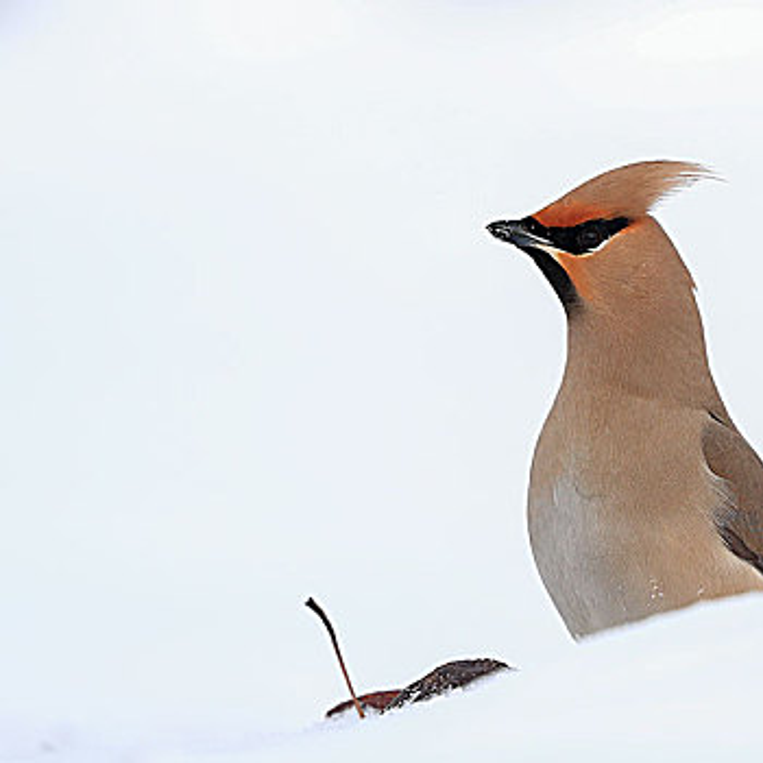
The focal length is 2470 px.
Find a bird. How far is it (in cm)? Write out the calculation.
Pixel: (644, 424)
Endpoints: (596, 179), (679, 607)
Apparent size = √((679 − 596)² + (607 − 179)²) = 436 px
Actual size ≈ 11.2 cm
Depth = focal length × actual size / apparent size = 2470 × 11.2 / 436 = 63.4 cm
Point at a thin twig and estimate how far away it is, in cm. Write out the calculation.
Pixel: (336, 650)
Endpoints: (312, 598), (362, 716)
Apparent size = √((362 − 312)² + (716 − 598)²) = 128 px
Actual size ≈ 2.5 cm
Depth = focal length × actual size / apparent size = 2470 × 2.5 / 128 = 48.2 cm
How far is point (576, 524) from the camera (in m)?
0.61
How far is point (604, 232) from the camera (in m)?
0.64
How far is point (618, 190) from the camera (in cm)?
63.7
